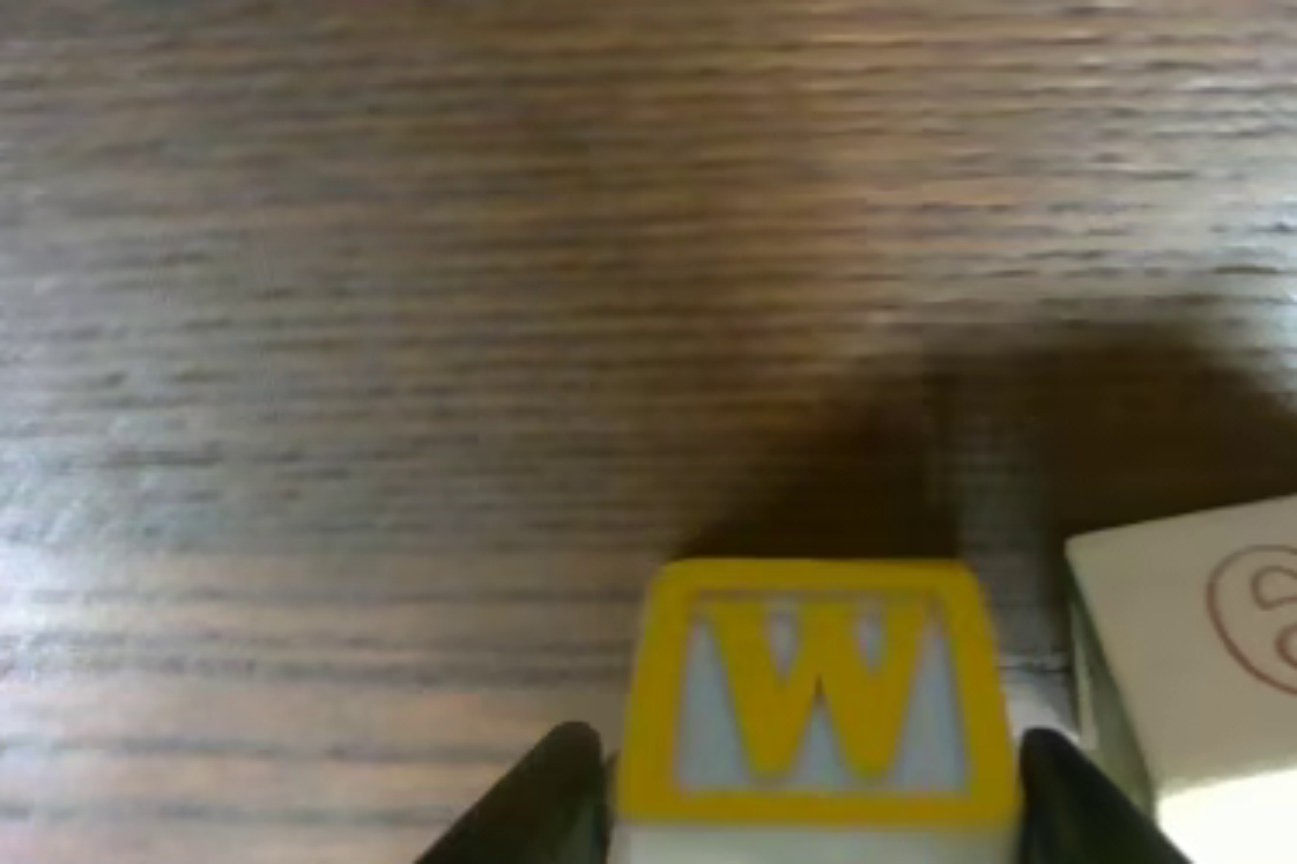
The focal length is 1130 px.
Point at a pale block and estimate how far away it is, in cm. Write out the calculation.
Position in the image: (816, 761)
Edge pixels: (622, 780), (1014, 780)
Apparent size = 1014 - 622 = 392 px
Physical size: about 2.9 cm
Distance from the camera = focal length * physical size / apparent size = 1130 * 2.9 / 392 = 8.4 cm
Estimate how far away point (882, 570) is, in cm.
9.7
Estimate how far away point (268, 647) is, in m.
0.109
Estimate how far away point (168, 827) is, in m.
0.121
